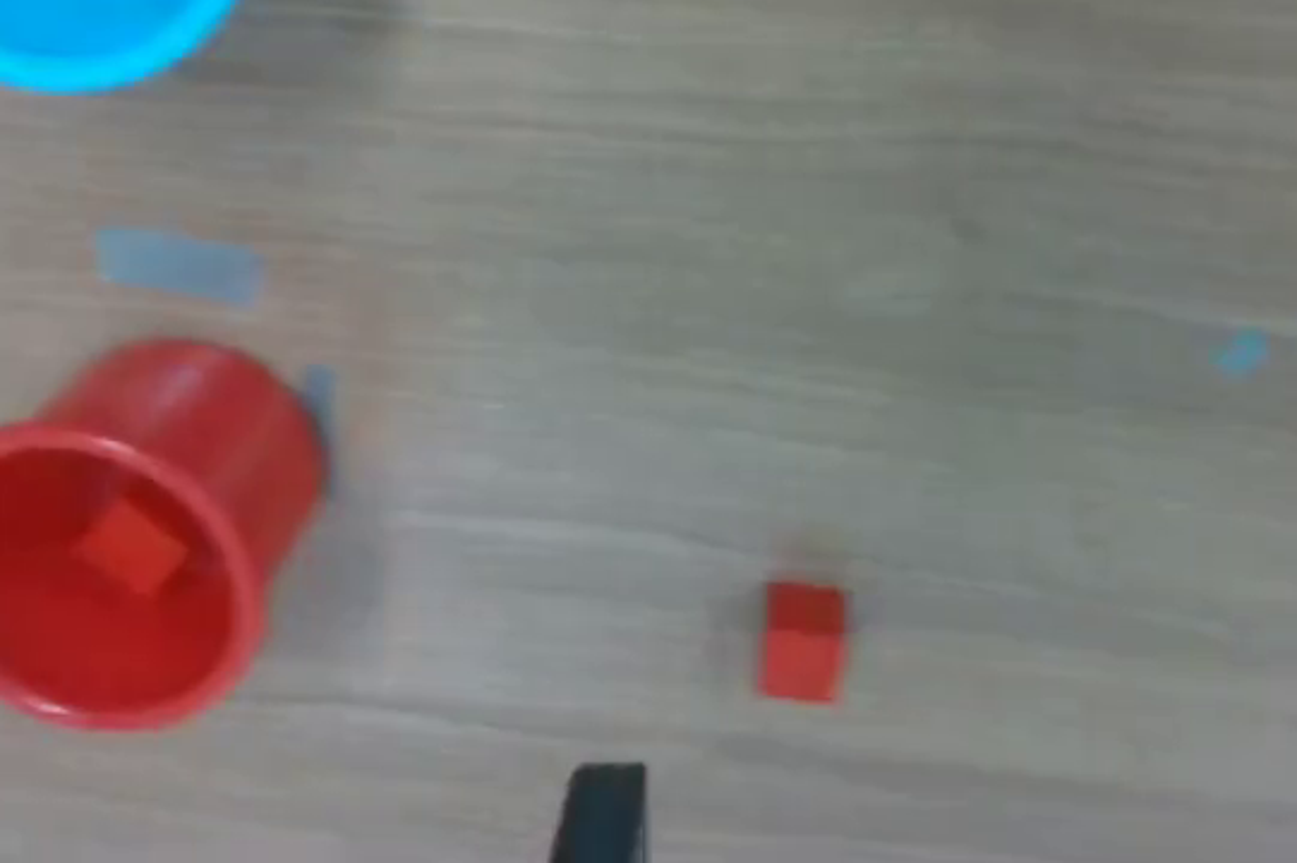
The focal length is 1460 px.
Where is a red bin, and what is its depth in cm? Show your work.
Position in the image: (188, 425)
Endpoints: (161, 341), (161, 725)
Span in pixels = 725 - 341 = 384 px
True span ~ 10.6 cm
Depth = focal length * true span / span in pixels = 1460 * 10.6 / 384 = 40.3 cm
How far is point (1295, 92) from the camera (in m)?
0.390
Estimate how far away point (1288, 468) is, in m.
0.436
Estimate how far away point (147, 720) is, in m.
0.400
